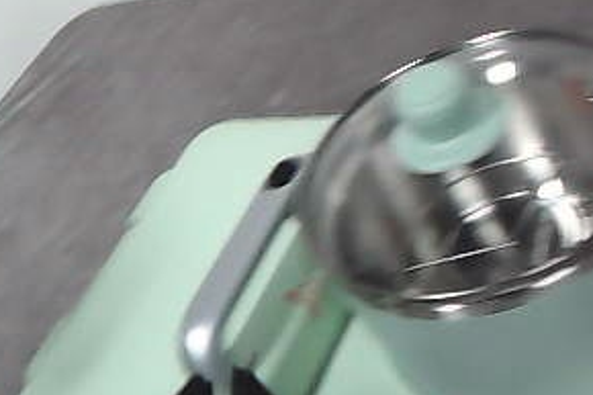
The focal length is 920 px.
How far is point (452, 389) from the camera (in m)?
0.393
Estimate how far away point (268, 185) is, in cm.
48.3
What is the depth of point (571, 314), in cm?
34.2
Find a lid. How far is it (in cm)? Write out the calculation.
Position in the image: (502, 160)
Endpoints: (429, 56), (549, 284)
Apparent size = √((549 − 429)² + (284 − 56)²) = 258 px
Physical size ≈ 10.5 cm
Depth = focal length × physical size / apparent size = 920 × 10.5 / 258 = 37.4 cm
